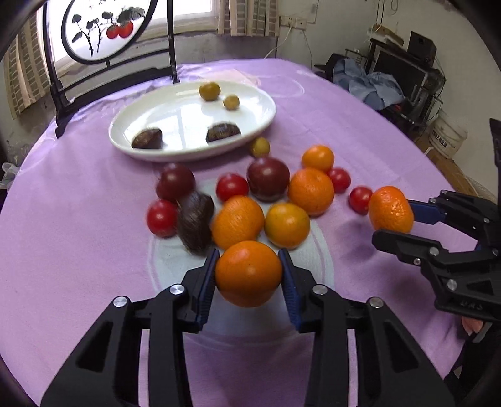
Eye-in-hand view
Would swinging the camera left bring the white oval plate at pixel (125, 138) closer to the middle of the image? yes
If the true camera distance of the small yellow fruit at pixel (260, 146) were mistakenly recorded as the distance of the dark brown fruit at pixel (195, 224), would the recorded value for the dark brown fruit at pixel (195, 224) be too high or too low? too high
